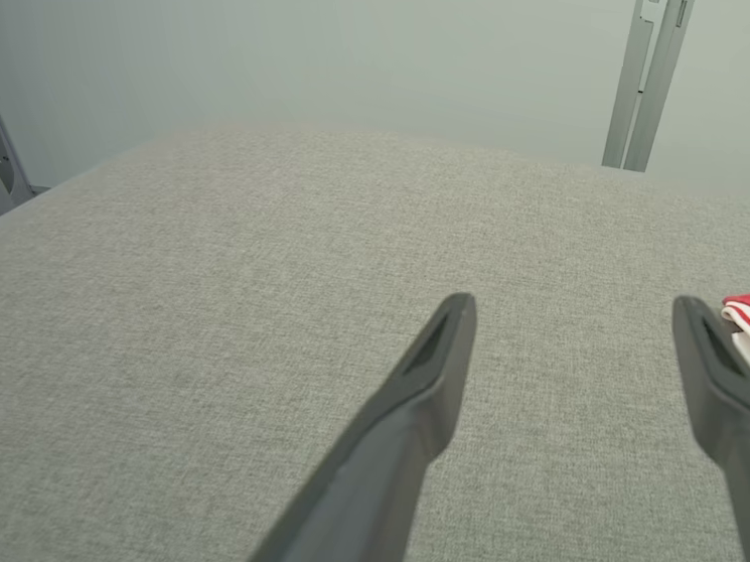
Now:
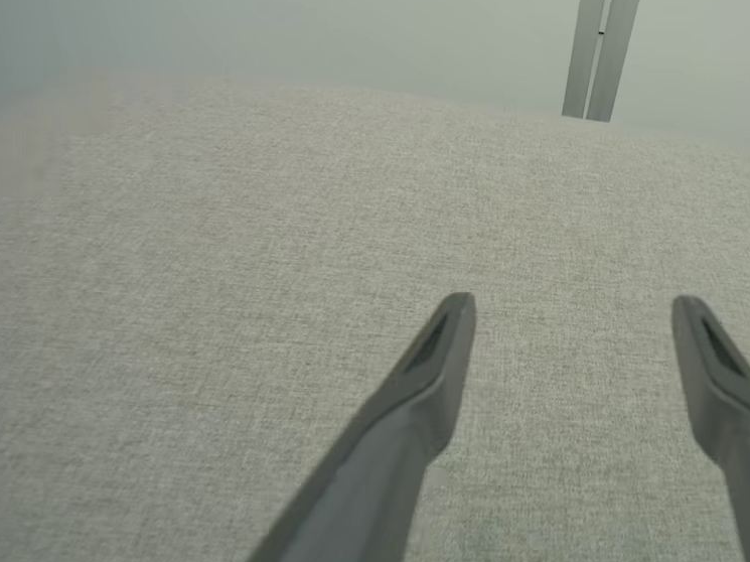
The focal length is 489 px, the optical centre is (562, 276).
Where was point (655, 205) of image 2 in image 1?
[692, 243]
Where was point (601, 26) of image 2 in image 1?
[640, 86]
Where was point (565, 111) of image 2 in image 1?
[604, 161]
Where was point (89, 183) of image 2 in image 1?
[235, 208]
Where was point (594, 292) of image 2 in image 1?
[642, 310]
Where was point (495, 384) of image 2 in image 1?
[566, 374]
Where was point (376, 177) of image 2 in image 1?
[460, 212]
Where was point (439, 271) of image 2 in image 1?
[517, 287]
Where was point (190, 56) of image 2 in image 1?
[277, 105]
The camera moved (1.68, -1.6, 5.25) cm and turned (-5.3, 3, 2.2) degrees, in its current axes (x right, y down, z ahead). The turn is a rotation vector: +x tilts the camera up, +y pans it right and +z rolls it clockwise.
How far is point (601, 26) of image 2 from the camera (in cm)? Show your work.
Same point in image 1: (640, 86)
Lens distortion: small
Without the rotation = (640, 86) rotated by (5.3, -3, -2.2) degrees = (608, 31)
Disparity in x = 608 - 601 = 7 px, too small to triangulate
Depth by eye ≈ 68.2 cm
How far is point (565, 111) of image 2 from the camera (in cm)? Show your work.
Same point in image 1: (604, 161)
Lens distortion: small
Without the rotation = (604, 161) rotated by (5.3, -3, -2.2) degrees = (574, 111)
Disparity in x = 574 - 565 = 9 px, too small to triangulate
Depth by eye ≈ 74.9 cm
